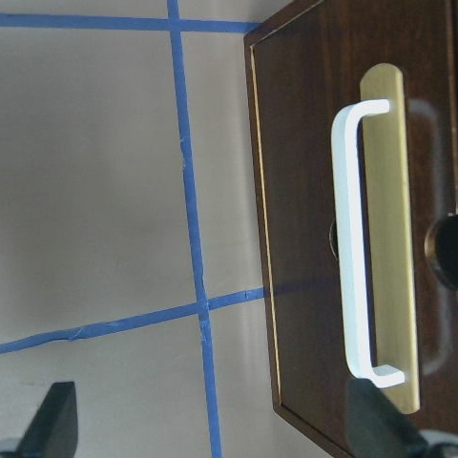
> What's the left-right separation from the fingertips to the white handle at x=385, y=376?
The side-to-side move that centers the gripper on the white handle at x=385, y=376 is 0.109 m right.
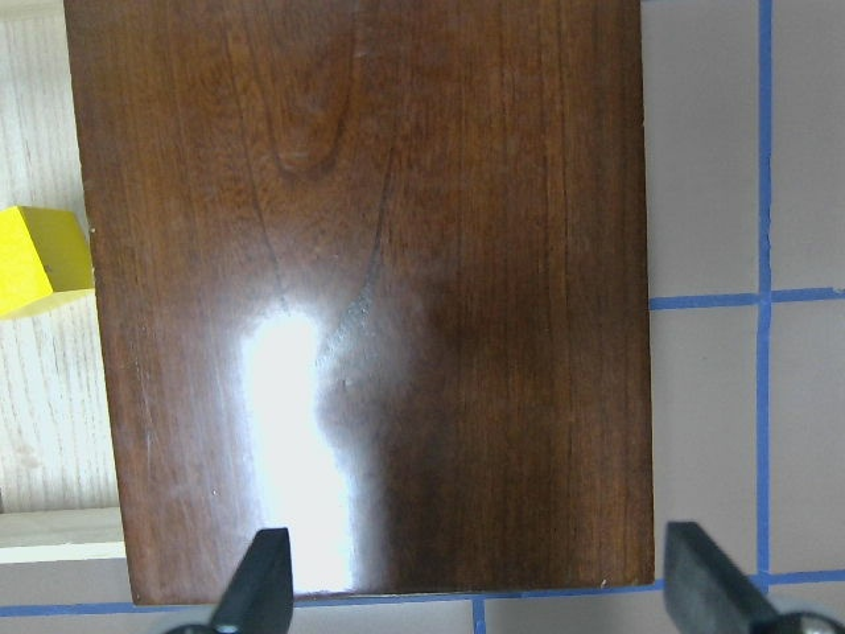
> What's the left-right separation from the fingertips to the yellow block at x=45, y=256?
The side-to-side move that centers the gripper on the yellow block at x=45, y=256 is 0.220 m left.
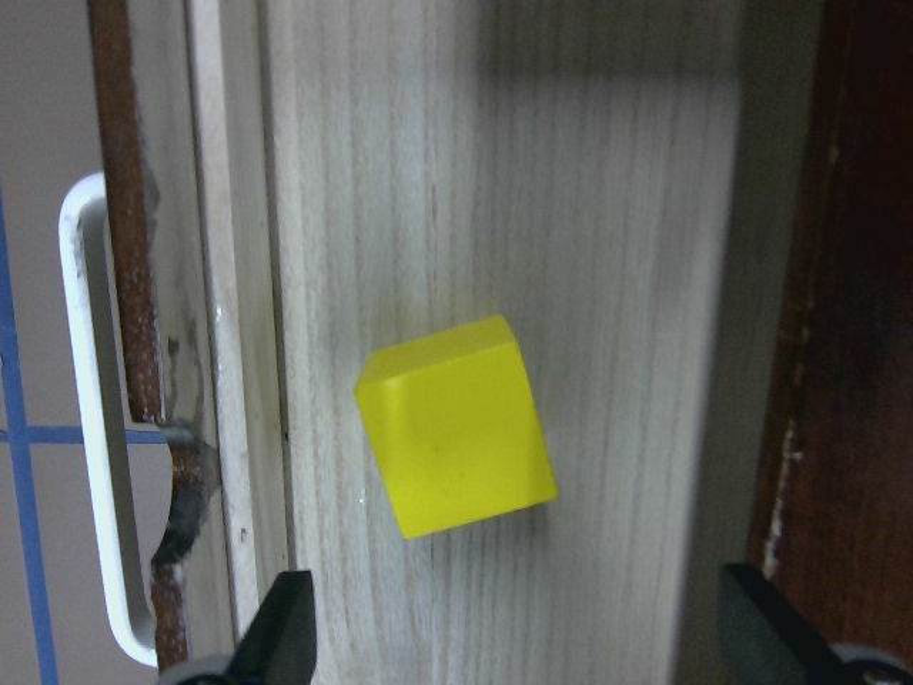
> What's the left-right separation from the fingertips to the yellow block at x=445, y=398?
The side-to-side move that centers the gripper on the yellow block at x=445, y=398 is 0.017 m left.
